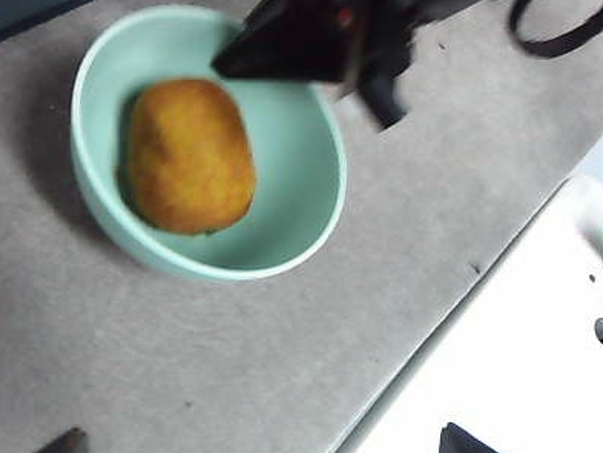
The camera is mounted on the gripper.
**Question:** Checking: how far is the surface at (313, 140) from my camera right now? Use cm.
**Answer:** About 33.5 cm from the camera.

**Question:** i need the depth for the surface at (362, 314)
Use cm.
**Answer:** Estimated at 37.7 cm.

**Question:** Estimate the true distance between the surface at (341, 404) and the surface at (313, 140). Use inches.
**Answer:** I'd say 5.2 in.

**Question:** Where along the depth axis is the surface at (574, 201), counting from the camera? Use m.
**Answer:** Close to 0.502 m.

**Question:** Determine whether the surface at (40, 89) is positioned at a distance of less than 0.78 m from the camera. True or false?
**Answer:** True.

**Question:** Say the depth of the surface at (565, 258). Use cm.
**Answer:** Maybe 47.4 cm.

